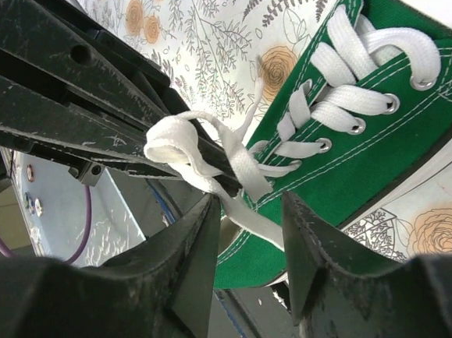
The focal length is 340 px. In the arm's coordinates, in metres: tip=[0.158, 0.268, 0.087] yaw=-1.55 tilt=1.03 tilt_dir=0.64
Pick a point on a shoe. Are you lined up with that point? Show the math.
Shoe: at (422, 58)
Where the gripper would land, going straight down: (301, 184)
Gap right in the picture ≈ 0.058 m
Gap up in the picture ≈ 0.057 m
Picture right, in the arm's axes = (cos(yaw), sin(yaw)) = (cos(-1.55), sin(-1.55)) = (0.021, -1.000)
Picture up, in the arm's axes = (-sin(yaw), cos(yaw)) = (1.000, 0.021)
Move = gap right * picture right + gap up * picture up = 0.058 * (0.021, -1.000) + 0.057 * (1.000, 0.021) = (0.058, -0.057) m
Goal = tip + move = (0.158, 0.268) + (0.058, -0.057) = (0.216, 0.211) m
Length of the move = sqrt(0.058^2 + (-0.057)^2) = 0.081 m
Lined up (within 0.02 m)? 0.081 >= 0.02, so no
